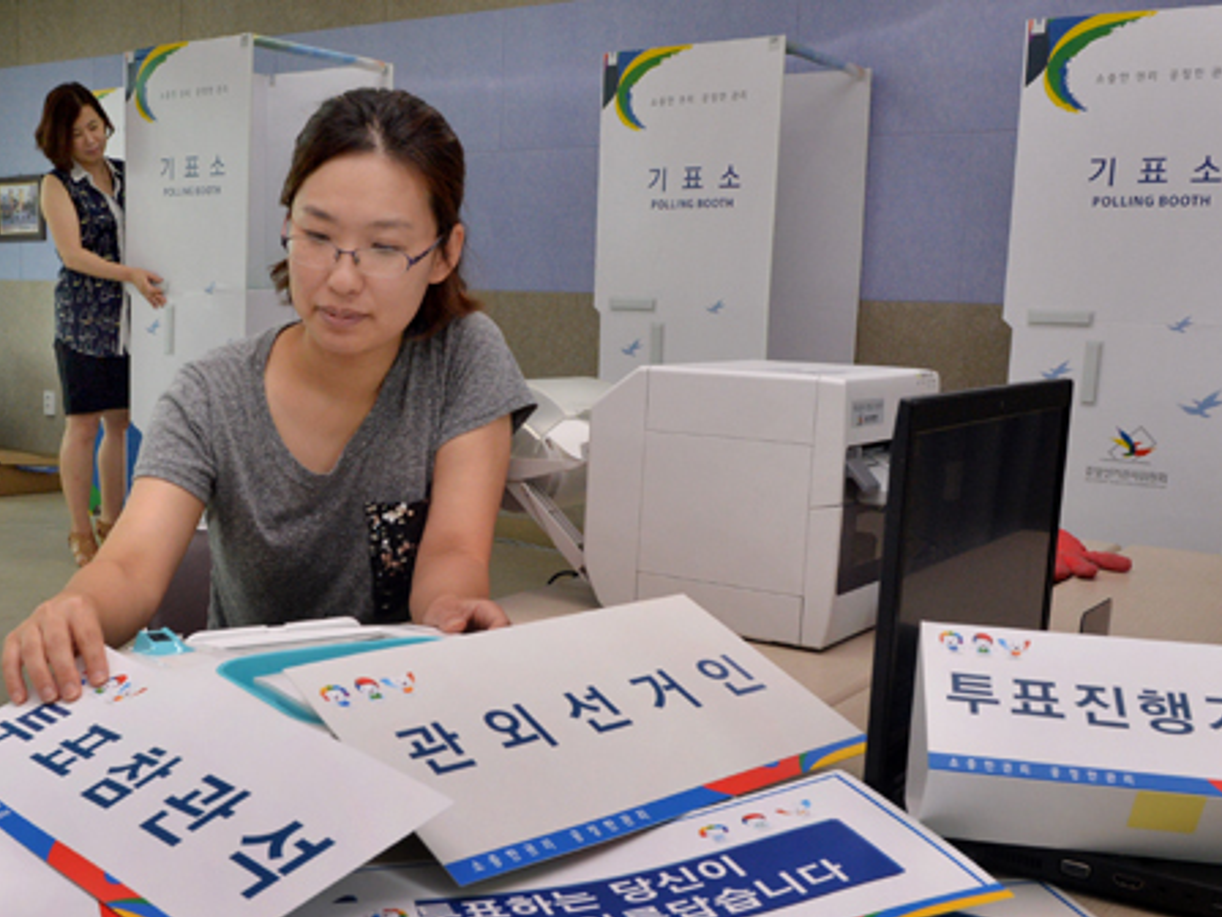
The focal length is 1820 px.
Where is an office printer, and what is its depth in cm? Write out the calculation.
Location: (746, 492)
Edges: (587, 503), (885, 487)
Apparent span = sqrt((885 - 587)**2 + (503 - 487)**2) = 298 px
Actual span ~ 35.6 cm
Distance = focal length * actual span / apparent span = 1820 * 35.6 / 298 = 217.4 cm
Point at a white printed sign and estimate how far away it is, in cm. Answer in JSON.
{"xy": [680, 896], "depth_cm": 138.8}
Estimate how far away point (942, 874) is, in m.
1.38
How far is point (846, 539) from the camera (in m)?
2.14
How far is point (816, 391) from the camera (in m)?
2.10
